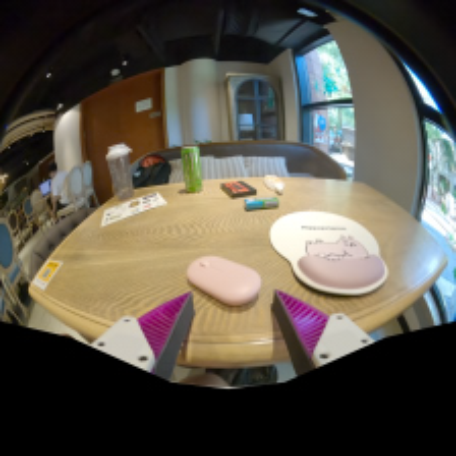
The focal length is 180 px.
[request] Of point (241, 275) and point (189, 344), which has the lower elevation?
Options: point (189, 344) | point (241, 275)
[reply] point (189, 344)
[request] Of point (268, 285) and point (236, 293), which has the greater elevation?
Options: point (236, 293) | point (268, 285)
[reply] point (236, 293)
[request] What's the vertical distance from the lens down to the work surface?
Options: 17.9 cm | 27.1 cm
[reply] 17.9 cm
